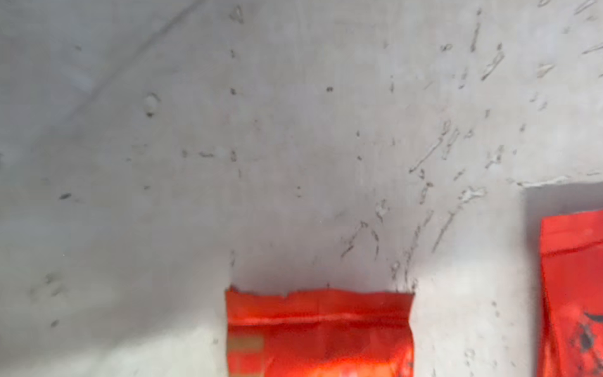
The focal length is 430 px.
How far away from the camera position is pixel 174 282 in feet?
0.428

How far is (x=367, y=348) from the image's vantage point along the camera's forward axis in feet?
0.392

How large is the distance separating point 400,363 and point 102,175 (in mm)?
98

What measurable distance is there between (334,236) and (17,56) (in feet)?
0.306

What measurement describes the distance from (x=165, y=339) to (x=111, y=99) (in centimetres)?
6.5

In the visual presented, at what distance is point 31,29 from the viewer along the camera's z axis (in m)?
0.127

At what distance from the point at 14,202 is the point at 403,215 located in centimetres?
10.9

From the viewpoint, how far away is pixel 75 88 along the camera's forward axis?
0.128 meters

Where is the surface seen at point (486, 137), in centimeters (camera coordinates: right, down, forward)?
(6.1, -1.6, 13.7)

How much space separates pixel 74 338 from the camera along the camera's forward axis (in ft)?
0.421

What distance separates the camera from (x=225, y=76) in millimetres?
131

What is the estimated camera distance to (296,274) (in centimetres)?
13.4

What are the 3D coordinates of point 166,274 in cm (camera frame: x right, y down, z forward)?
(-3.9, 2.4, 13.0)

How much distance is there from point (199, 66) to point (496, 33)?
3.61 inches

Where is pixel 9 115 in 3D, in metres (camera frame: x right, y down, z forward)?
(-0.074, -0.016, 0.127)

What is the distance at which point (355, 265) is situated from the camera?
135 mm

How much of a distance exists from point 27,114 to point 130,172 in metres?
0.027

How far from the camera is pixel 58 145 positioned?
0.128 metres
